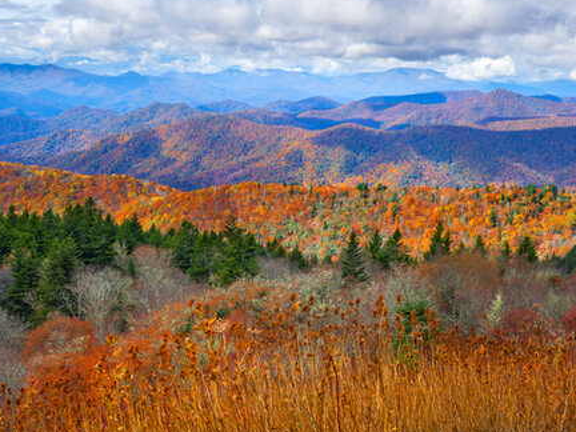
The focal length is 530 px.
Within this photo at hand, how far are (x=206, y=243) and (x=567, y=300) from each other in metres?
37.1

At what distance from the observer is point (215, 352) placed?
383cm

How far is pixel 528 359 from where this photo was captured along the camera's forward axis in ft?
14.0

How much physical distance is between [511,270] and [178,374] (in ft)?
148

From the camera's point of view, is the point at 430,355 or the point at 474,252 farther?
the point at 474,252

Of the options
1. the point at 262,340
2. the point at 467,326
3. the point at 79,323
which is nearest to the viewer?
the point at 262,340

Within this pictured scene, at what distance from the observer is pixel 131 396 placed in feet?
12.9

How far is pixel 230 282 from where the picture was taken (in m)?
45.9

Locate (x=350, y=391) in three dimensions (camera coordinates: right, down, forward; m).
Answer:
(0.44, 1.20, 3.62)

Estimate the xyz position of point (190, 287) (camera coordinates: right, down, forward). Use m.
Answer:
(-7.93, 6.12, 47.92)

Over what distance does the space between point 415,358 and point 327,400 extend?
1.20 m

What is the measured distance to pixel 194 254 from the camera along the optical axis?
55.6 metres

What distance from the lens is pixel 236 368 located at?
382cm

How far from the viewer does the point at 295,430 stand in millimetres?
3606

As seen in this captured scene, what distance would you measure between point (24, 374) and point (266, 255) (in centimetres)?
3417

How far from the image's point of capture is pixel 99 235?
5945 cm

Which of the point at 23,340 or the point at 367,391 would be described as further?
the point at 23,340

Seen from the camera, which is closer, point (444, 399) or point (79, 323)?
point (444, 399)

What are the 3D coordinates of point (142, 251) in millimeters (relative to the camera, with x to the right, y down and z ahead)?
(-14261, 3612, 57986)

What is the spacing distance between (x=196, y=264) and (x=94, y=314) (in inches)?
633

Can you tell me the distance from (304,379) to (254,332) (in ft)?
2.71

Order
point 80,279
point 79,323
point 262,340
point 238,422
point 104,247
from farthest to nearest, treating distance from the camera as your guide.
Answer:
point 104,247 → point 80,279 → point 79,323 → point 262,340 → point 238,422

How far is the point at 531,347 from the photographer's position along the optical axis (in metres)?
4.52
